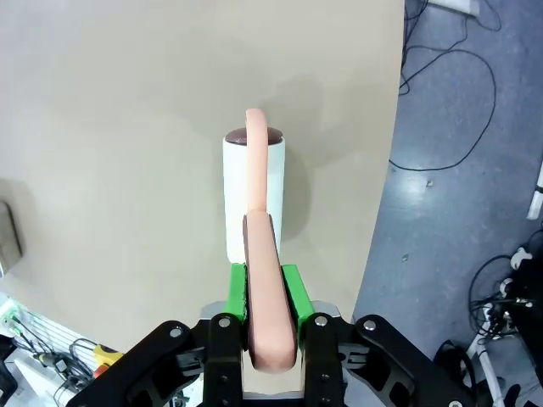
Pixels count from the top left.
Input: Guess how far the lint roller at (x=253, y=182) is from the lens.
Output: 193 millimeters
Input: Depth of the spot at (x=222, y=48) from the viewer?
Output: 236 millimeters
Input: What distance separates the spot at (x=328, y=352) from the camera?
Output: 95 millimeters
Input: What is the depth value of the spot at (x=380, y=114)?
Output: 236 millimeters
